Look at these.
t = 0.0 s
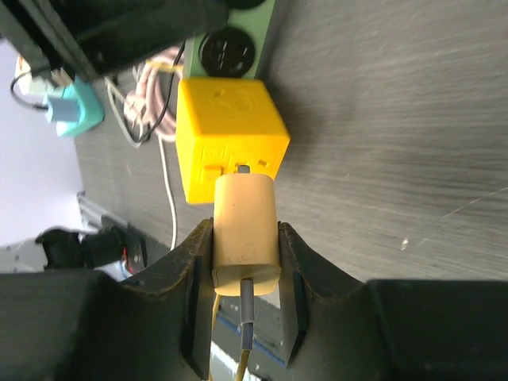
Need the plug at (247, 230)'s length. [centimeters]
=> My estimate is 4.4 cm.
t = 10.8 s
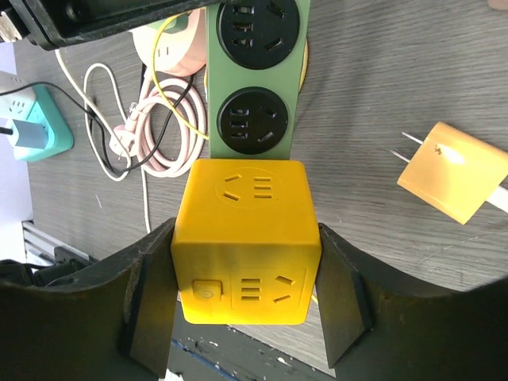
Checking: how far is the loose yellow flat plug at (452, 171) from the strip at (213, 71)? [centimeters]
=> The distance is about 13.4 cm.
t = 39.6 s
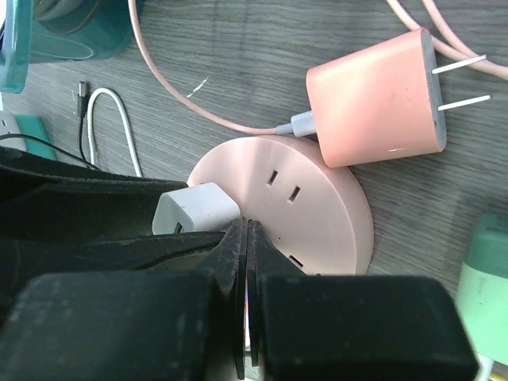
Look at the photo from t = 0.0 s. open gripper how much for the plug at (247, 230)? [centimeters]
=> About 2.6 cm.
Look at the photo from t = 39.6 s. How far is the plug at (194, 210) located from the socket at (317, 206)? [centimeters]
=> roughly 5.2 cm
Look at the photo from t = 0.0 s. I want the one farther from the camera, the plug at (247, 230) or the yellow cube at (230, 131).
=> I think the yellow cube.
